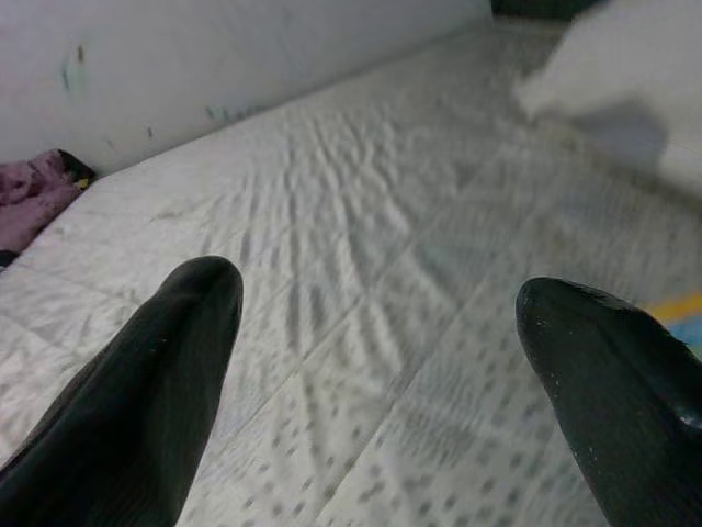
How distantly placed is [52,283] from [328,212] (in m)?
0.526

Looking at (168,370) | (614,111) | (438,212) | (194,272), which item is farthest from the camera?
(438,212)

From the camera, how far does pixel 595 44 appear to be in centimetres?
48.8

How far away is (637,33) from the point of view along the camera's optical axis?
427mm

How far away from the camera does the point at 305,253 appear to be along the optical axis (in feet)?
1.818

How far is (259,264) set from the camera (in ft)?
1.879

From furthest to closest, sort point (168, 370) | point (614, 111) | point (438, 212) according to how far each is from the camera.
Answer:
point (438, 212)
point (614, 111)
point (168, 370)

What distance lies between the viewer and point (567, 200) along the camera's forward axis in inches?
18.41

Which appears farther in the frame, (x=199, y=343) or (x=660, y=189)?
(x=660, y=189)

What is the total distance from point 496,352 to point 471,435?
0.071 meters

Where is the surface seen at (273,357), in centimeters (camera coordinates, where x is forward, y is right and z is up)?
(41.6, -7.4, -8.9)

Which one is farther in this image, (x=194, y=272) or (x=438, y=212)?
(x=438, y=212)

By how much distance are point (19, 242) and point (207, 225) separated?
0.594 m

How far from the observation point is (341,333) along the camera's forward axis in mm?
411

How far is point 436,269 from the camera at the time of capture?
442mm

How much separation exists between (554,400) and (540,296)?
0.021 metres

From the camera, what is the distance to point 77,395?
6.0 cm

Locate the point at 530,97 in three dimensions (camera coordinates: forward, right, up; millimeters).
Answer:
(597, 239, 221)

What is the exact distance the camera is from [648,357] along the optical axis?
0.215ft

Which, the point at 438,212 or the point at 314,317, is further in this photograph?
the point at 438,212

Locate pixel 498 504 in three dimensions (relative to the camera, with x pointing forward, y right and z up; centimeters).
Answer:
(25.0, 8.2, -13.7)

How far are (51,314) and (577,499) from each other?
726 mm

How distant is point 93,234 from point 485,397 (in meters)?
0.893
